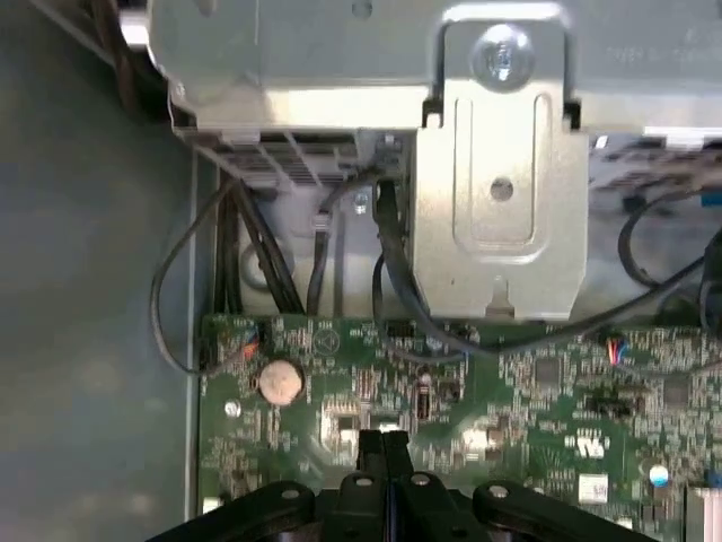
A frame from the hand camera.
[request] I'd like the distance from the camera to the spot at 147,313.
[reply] Around 168 millimetres
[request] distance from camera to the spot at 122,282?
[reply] Around 150 millimetres
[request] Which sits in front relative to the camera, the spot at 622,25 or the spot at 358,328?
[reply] The spot at 622,25
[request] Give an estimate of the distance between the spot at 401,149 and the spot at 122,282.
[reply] Around 103 millimetres
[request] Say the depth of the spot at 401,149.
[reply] Around 143 millimetres
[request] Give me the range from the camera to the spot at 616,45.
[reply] Around 124 millimetres
